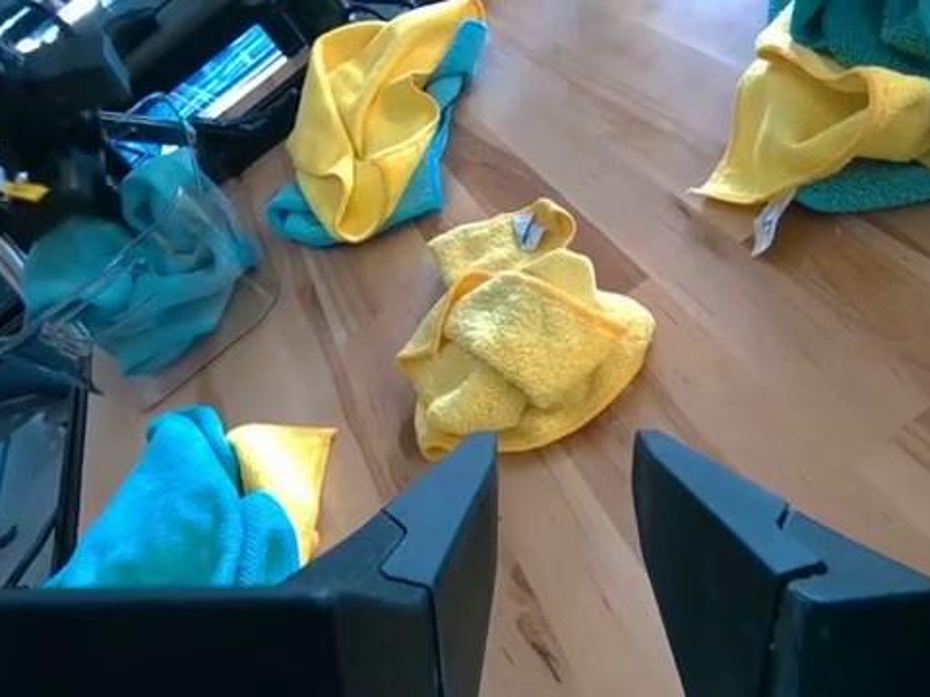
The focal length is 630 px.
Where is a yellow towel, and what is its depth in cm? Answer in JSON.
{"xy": [524, 355], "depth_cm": 28.7}
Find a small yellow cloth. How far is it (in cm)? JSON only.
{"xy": [824, 115], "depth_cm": 28.0}
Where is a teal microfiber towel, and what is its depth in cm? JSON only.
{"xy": [291, 215], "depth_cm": 51.6}
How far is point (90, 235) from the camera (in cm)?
46.1
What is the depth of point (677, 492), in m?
0.083
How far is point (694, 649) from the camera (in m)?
0.080
